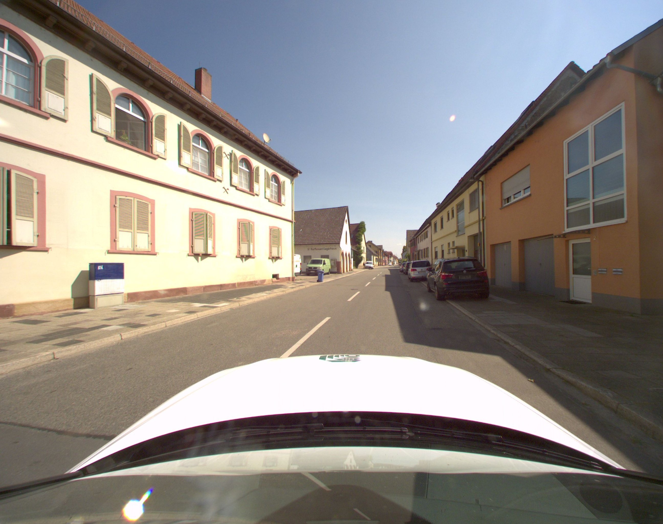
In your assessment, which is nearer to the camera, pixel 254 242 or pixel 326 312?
pixel 326 312

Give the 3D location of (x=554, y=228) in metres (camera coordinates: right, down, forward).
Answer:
(7.94, -1.15, 9.04)

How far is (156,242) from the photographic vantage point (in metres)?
9.64

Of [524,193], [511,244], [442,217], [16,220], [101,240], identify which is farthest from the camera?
[442,217]

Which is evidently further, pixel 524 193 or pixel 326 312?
pixel 524 193

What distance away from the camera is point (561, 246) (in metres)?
8.66

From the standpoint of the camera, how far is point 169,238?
10114 millimetres

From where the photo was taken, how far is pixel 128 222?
28.6 feet

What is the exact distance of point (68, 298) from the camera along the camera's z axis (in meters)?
7.30

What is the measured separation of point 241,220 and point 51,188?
24.2ft

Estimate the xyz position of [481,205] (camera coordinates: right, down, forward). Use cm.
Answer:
(911, -338, 1553)

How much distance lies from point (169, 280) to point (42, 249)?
3704 mm

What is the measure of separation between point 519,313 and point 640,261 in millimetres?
2946

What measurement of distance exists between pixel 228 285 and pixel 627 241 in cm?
1478

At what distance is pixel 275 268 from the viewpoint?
1683 centimetres

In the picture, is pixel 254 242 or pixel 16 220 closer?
pixel 16 220

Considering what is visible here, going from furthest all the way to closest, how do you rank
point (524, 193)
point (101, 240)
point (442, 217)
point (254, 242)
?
point (442, 217), point (254, 242), point (524, 193), point (101, 240)

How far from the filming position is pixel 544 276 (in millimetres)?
10005

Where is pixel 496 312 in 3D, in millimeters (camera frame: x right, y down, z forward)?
(4557, 1456, 7033)

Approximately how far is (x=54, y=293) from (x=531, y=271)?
1696cm

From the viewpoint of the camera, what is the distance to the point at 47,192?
6953 mm

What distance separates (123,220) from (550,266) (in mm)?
15790

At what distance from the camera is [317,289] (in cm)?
1427
